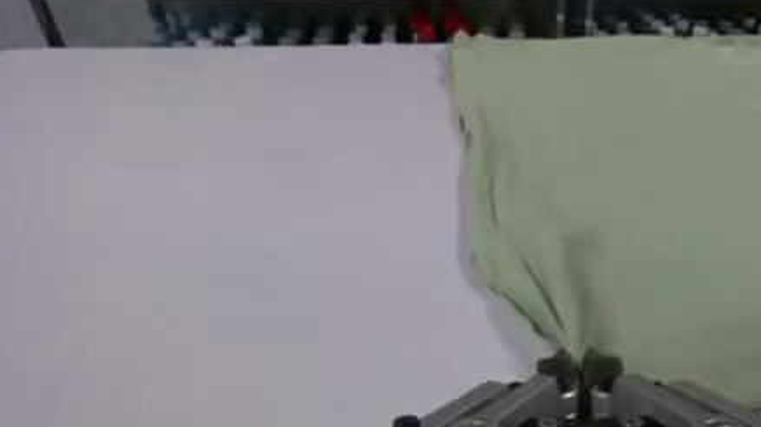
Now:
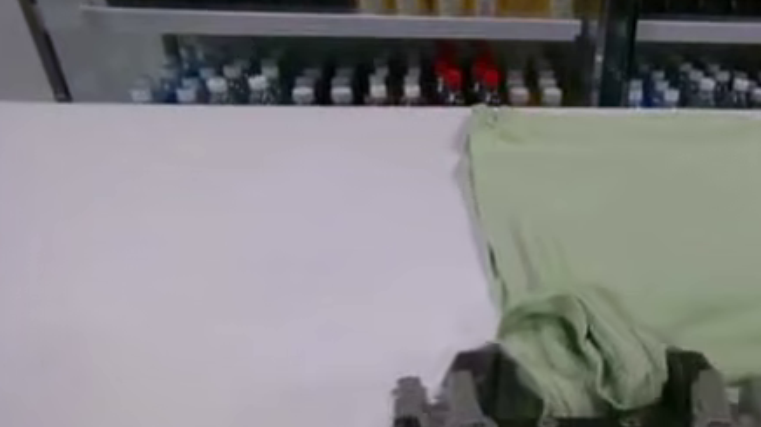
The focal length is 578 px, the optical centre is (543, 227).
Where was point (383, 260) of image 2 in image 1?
[352, 150]
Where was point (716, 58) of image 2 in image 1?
[676, 8]
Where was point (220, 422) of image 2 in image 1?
[242, 240]
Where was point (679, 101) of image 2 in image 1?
hidden
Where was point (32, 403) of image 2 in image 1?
[114, 233]
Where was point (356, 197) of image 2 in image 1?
[332, 111]
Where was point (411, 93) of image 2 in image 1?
hidden
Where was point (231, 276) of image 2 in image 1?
[240, 162]
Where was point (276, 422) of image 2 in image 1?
[279, 240]
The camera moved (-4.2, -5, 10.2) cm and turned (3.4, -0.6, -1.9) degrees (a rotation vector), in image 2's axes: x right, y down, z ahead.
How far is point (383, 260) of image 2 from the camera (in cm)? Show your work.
In image 1: (352, 150)
Lens distortion: small
Without the rotation = (352, 150) rotated by (-3.4, 0.6, 1.9) degrees = (362, 179)
Shift in y = 179 - 260 = -81 px
Pixels from centre = 179 - 227 = -48 px
Depth = (focal length * move down - pixels from centre * move ahead) / shift = (578 * (-5) - (-48) * 10.2) / (-81) = (-2890 - (-489.6)) / (-81) = -2400.4 / (-81) = 29.6 cm
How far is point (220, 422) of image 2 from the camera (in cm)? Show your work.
In image 1: (242, 240)
Lens distortion: small
Without the rotation = (242, 240) rotated by (-3.4, 0.6, 1.9) degrees = (248, 264)
Shift in y = 264 - 422 = -158 px
Pixels from centre = 264 - 227 = 37 px
Depth = (focal length * move down - pixels from centre * move ahead) / shift = (578 * (-5) - 37 * 10.2) / (-158) = (-2890 - 377.4) / (-158) = -3267.4 / (-158) = 20.7 cm
